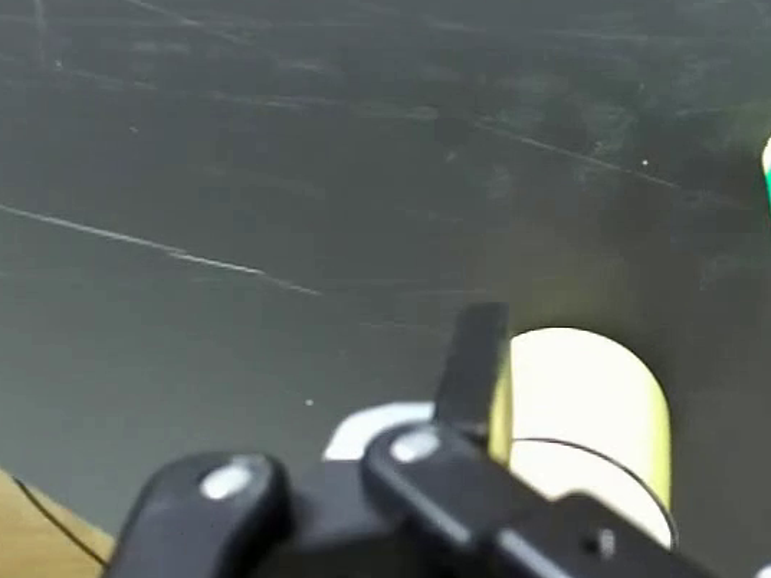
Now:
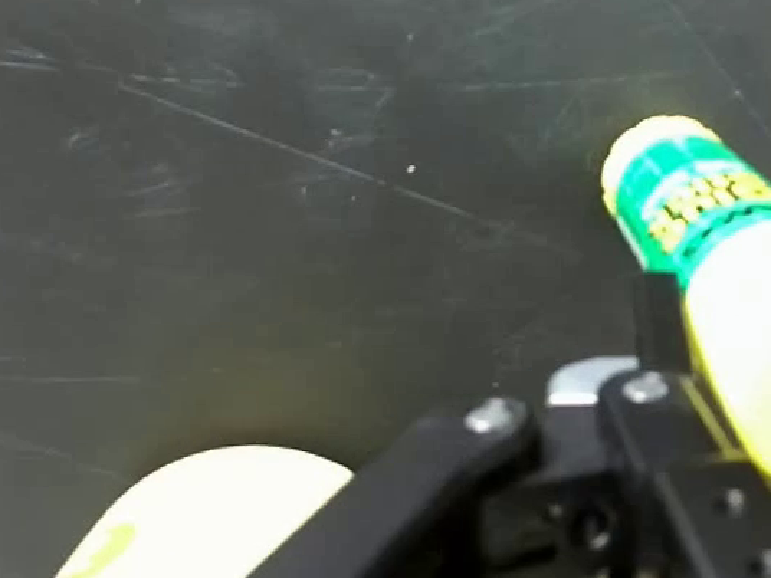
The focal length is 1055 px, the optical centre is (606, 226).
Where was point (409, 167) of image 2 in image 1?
[643, 161]
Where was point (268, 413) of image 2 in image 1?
[566, 308]
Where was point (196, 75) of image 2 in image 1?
[518, 115]
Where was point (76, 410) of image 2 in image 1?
[456, 309]
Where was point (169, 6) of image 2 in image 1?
[501, 77]
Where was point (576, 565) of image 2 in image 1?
on the gripper
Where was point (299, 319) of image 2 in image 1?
[582, 253]
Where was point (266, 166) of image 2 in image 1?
[560, 165]
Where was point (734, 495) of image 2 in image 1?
on the gripper
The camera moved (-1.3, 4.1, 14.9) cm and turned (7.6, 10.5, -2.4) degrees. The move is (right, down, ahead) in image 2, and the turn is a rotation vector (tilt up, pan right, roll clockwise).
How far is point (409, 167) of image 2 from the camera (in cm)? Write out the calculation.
In image 1: (643, 161)
Lens distortion: small
With the camera's turn undone = (643, 161) rotated by (-7.6, -10.5, 2.4) degrees = (448, 299)
Disparity in y = 299 - 167 = 132 px
Pixels from centre = 299 - 226 = 73 px
Depth = (focal length × move down - pixels from centre × move ahead) / disparity = (1055 × 4.1 - 73 × 14.9) / 132 = (4325.5 - 1087.7) / 132 = 3237.8 / 132 = 24.5 cm
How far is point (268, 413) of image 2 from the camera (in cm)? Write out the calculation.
In image 1: (566, 308)
Lens distortion: small
With the camera's turn undone = (566, 308) rotated by (-7.6, -10.5, 2.4) degrees = (359, 449)
Disparity in x = 359 - 268 = 91 px
Pixels from centre = 359 - 606 = -247 px
Depth = (focal length × move right - pixels from centre × move ahead) / disparity = (1055 × (-1.3) - (-247) × 14.9) / 91 = (-1371.5 - (-3680.3)) / 91 = 2308.8 / 91 = 25.4 cm
